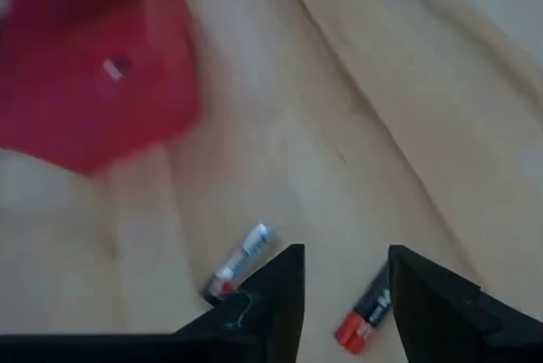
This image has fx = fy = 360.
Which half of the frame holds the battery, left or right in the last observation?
right
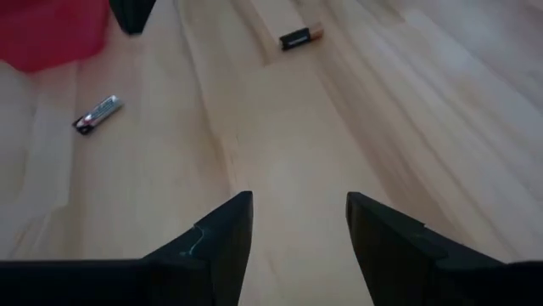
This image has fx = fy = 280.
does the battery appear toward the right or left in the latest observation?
left
